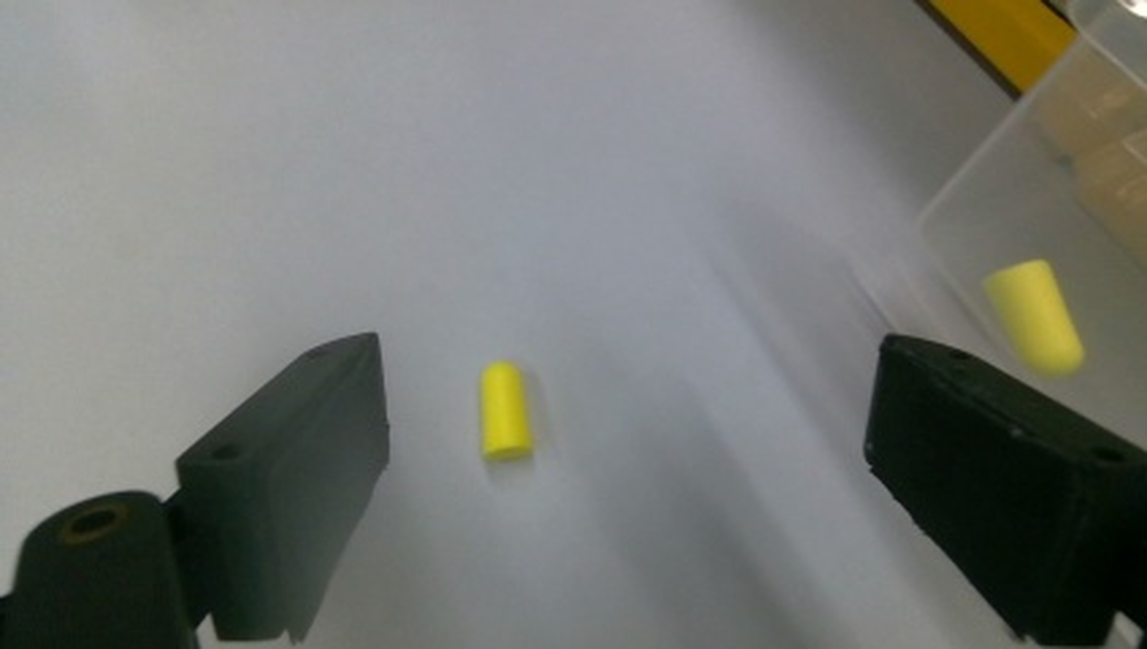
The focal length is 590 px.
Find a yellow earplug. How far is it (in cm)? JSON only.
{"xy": [504, 409], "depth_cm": 14.4}
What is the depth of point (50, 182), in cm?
18.7
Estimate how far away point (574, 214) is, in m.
0.178
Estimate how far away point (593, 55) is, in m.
0.203
